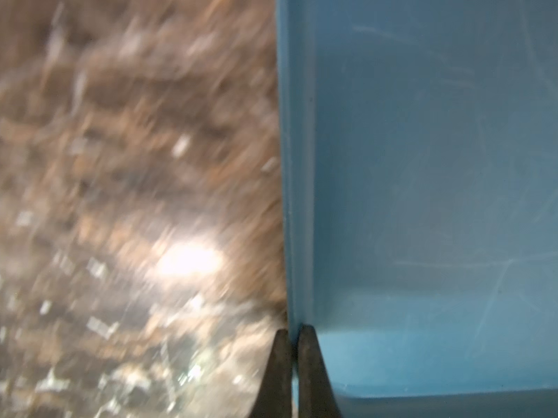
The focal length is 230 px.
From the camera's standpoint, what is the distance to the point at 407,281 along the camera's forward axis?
0.091m

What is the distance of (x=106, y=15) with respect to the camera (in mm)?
65

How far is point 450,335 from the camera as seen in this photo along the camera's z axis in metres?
0.098

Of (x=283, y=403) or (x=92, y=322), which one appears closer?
(x=283, y=403)

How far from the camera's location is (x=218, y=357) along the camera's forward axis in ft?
0.351

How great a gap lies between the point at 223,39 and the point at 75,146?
0.055 metres

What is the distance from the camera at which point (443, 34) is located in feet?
0.213

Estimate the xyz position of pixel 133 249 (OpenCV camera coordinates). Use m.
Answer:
(-0.052, 0.014, 0.089)

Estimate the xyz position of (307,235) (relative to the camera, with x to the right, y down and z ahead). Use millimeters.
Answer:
(11, 9, 87)

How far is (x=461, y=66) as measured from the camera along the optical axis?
67 mm

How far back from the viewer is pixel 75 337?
105 mm

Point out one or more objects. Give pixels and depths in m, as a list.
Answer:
- tray [468, 181]: 0.078 m

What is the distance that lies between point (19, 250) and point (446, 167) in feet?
0.508

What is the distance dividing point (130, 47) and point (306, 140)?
0.056 metres

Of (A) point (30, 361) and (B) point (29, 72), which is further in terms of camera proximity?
(A) point (30, 361)

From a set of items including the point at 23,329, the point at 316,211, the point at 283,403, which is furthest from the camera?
the point at 23,329

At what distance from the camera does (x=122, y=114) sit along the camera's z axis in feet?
0.246

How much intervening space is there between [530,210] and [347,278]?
7.1cm
